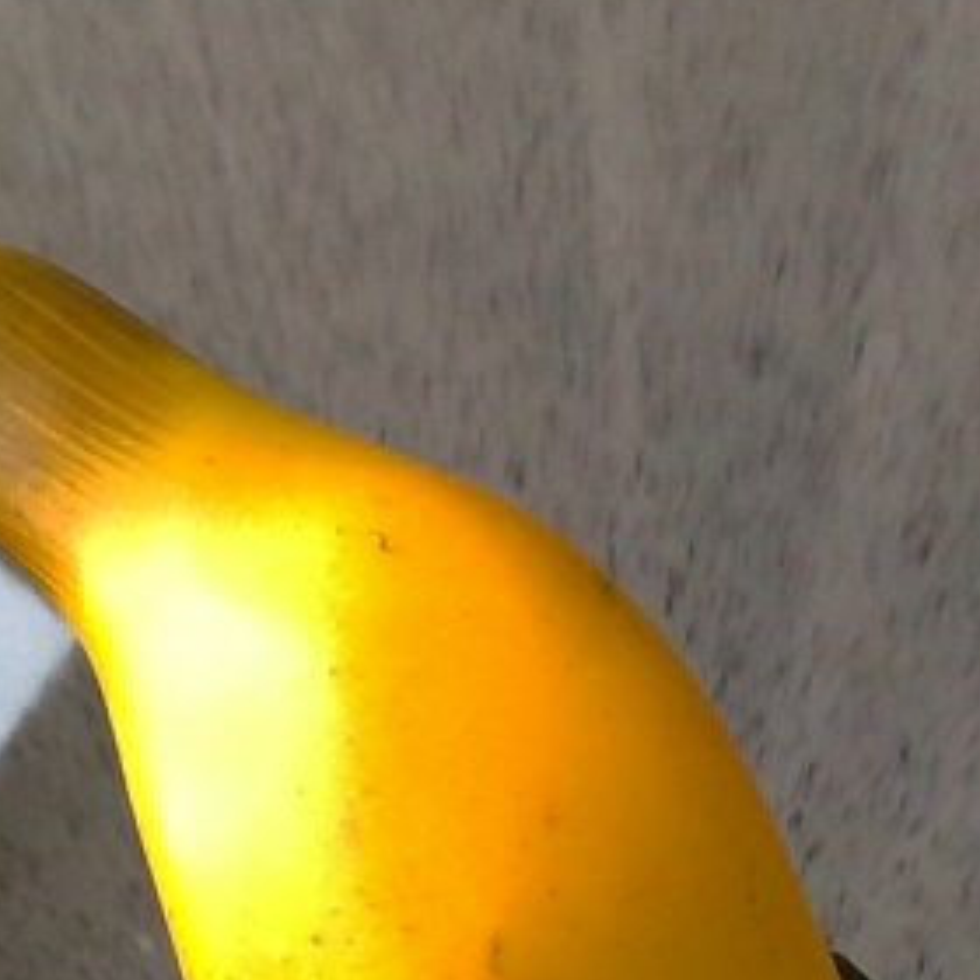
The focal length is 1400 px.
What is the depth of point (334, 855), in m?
0.071
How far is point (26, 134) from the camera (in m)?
0.307
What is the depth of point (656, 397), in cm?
25.3
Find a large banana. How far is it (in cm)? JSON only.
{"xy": [509, 974], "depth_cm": 6.8}
